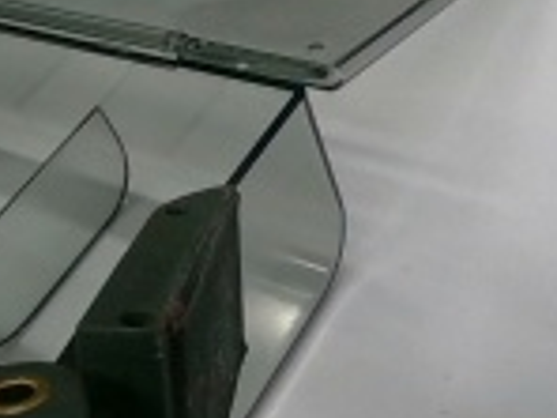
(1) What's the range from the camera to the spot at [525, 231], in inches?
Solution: It's about 6.4 inches away.
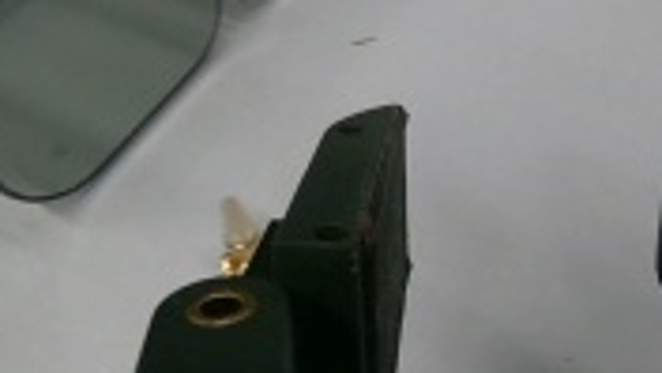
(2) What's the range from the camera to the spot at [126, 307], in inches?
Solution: It's about 6.2 inches away.
